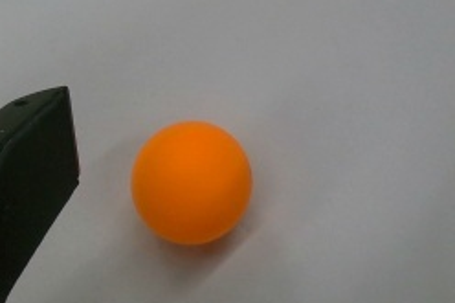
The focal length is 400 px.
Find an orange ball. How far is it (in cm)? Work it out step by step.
Pixel: (191, 182)
Edges: (192, 122), (192, 243)
Span in the image = 243 - 122 = 121 px
True span ≈ 3.9 cm
Distance = focal length · true span / span in the image = 400 · 3.9 / 121 = 12.9 cm
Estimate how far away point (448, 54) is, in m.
0.208
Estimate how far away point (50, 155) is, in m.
0.081
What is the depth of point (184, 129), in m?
0.130
